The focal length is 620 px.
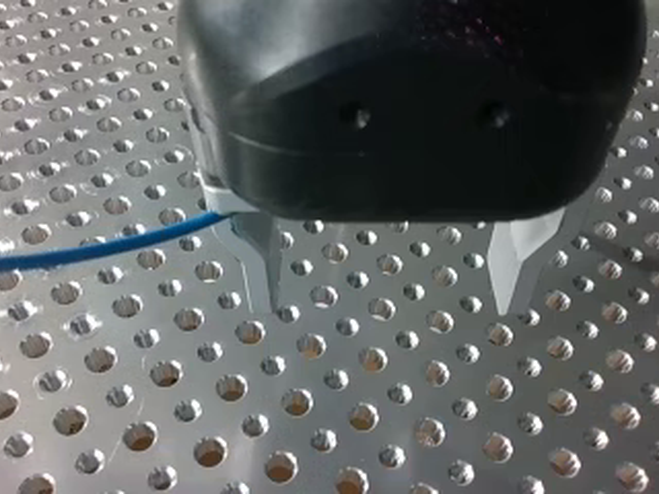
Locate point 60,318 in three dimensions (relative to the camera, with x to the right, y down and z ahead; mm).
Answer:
(-84, 22, 197)

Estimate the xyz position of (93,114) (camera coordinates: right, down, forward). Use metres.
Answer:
(-0.095, -0.054, 0.257)

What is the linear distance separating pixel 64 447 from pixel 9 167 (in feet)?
0.37

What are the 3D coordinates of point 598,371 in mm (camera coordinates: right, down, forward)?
(87, 41, 203)

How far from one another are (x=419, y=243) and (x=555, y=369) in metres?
0.06

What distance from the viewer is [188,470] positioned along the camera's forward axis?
17.1 cm

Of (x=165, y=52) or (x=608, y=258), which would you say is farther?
(x=165, y=52)

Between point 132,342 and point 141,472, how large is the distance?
0.135 feet

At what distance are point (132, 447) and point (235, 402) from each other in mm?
30

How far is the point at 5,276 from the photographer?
0.20 metres

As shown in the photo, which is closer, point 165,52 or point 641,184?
point 641,184

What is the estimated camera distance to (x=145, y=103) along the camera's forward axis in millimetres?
264

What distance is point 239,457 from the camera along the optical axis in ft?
0.57

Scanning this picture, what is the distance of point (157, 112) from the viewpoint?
0.859ft

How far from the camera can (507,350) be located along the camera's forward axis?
0.670ft

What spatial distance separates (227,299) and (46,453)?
0.07 m

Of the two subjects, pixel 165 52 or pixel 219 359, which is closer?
pixel 219 359

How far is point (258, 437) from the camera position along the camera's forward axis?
0.18 meters

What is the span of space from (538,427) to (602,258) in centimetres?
7.9

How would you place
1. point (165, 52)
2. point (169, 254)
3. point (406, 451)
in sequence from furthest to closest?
point (165, 52), point (169, 254), point (406, 451)

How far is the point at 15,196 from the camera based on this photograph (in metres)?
0.23

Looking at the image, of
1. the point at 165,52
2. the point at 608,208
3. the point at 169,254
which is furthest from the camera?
the point at 165,52

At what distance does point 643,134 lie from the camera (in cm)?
28.4
